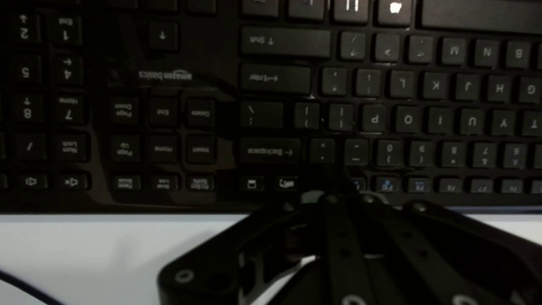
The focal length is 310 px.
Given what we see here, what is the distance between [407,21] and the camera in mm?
165

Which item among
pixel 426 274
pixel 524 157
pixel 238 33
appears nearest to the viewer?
pixel 426 274

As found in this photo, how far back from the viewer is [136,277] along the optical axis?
0.197 m

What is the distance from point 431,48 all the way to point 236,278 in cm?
15.5

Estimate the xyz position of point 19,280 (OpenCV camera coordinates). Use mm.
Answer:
(-155, 78, 191)

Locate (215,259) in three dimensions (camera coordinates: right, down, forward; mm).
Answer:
(-17, 31, 92)

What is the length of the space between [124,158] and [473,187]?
0.194m

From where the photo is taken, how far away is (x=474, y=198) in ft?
0.599

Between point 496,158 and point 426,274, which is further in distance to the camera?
point 496,158

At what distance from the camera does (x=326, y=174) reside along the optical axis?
6.06 inches

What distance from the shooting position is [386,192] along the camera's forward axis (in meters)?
0.176

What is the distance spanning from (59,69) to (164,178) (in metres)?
0.073

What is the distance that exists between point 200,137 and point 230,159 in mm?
20

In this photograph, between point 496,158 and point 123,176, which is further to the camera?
point 496,158

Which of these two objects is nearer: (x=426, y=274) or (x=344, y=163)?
(x=426, y=274)

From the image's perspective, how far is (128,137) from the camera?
159 mm

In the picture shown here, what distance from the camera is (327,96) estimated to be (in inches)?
6.61

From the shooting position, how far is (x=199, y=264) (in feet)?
0.295

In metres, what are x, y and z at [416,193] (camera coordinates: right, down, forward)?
(0.082, 0.023, 0.178)

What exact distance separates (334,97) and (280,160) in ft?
0.148

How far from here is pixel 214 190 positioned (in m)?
0.169

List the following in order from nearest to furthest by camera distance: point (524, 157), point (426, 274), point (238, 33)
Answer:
point (426, 274), point (238, 33), point (524, 157)

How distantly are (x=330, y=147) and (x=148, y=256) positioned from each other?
0.431ft
